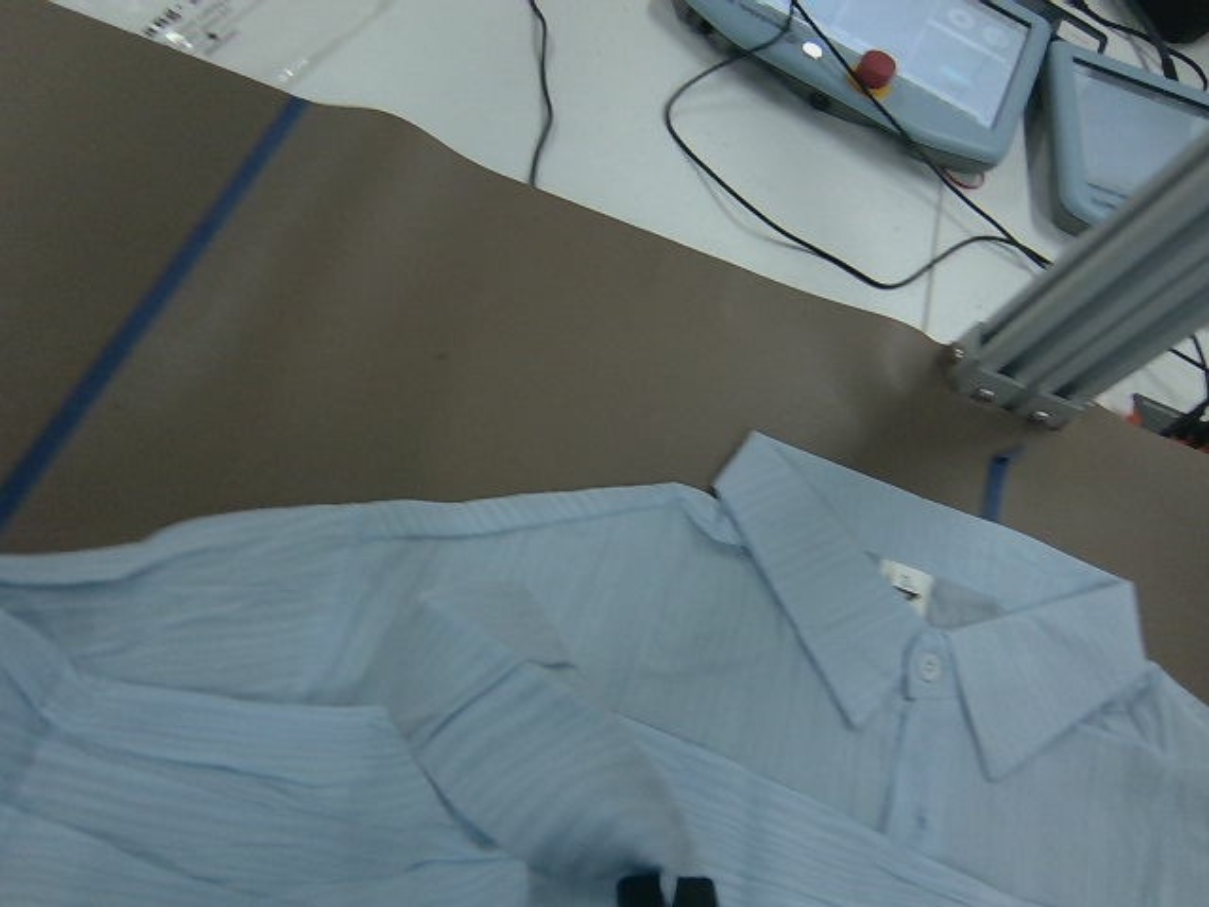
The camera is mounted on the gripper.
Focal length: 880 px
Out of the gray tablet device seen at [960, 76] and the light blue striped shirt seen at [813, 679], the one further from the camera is the gray tablet device.
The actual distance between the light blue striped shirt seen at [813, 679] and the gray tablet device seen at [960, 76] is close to 56 cm.
